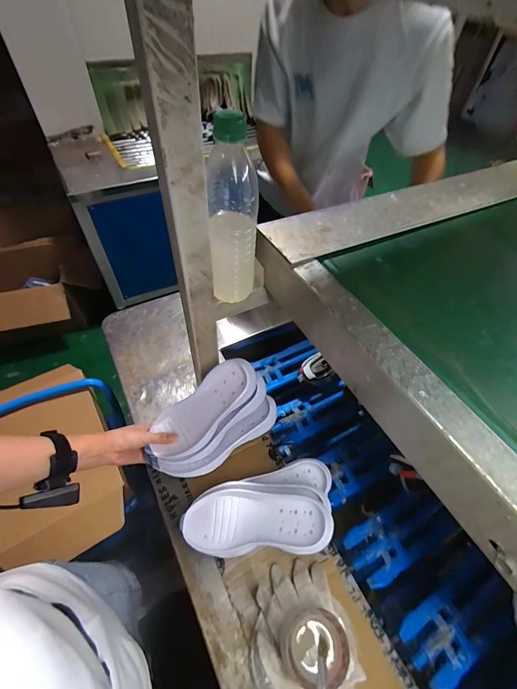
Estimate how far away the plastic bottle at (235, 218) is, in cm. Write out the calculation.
Opposite edges: (233, 109), (231, 303)
Real size: about 23.6 cm
Size in pixels = sqrt((233 - 231)^2 + (303 - 109)^2) = 194 px
Focal length: about 320 px
Depth = focal length * real size / size in pixels = 320 * 23.6 / 194 = 38.9 cm
